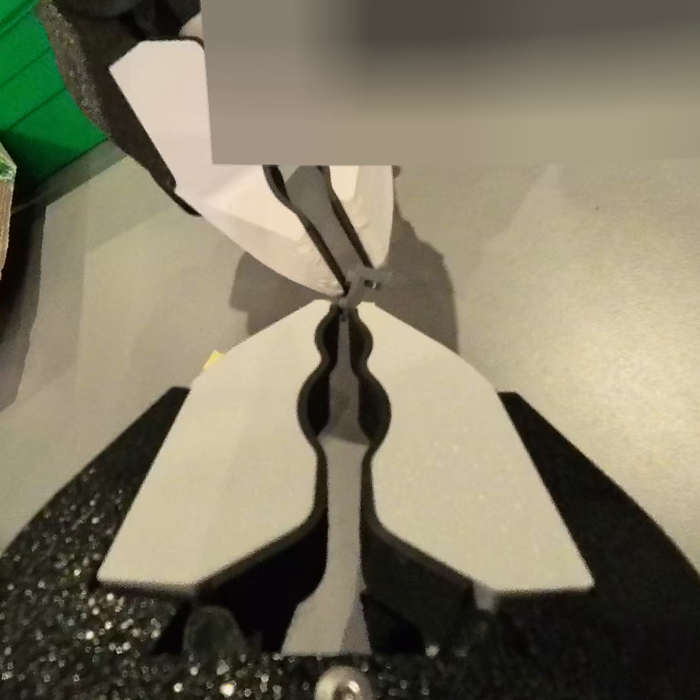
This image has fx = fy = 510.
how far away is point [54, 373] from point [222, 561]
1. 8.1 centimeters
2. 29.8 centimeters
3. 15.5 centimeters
2
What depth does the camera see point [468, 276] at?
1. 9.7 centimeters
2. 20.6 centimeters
2
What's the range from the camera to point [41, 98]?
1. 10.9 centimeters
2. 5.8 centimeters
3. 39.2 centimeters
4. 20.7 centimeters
3
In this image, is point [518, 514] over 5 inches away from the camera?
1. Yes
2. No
2
